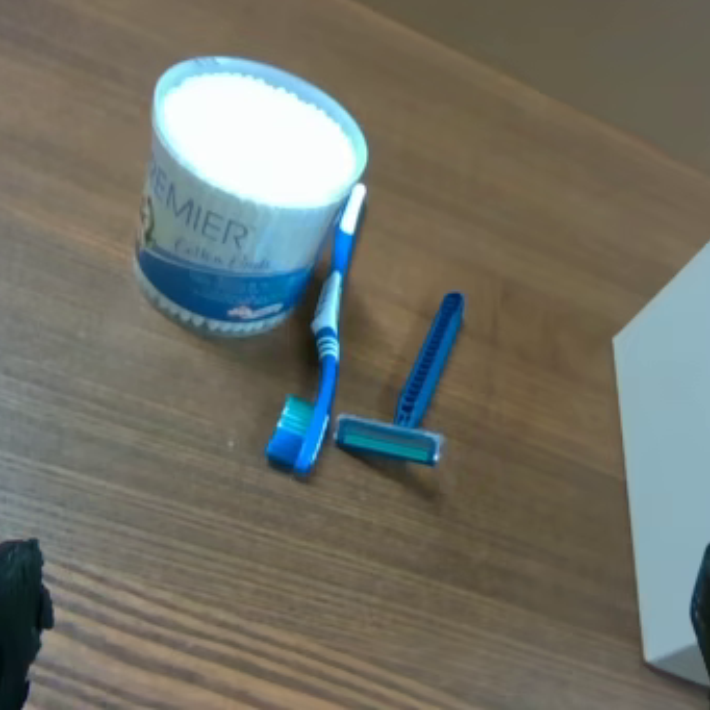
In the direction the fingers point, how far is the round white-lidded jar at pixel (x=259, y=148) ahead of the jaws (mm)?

181

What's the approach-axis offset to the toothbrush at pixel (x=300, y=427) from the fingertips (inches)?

5.8

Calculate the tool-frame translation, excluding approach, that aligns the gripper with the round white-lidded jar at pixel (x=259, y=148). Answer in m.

left 0.042 and up 0.025

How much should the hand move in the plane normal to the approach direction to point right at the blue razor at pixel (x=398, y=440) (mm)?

right 10 and down 83

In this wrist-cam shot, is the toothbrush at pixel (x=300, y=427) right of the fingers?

nope

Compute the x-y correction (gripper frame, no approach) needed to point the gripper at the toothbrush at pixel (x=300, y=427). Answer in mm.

left 28 and down 73

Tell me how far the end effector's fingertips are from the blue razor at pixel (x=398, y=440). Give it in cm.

17.3

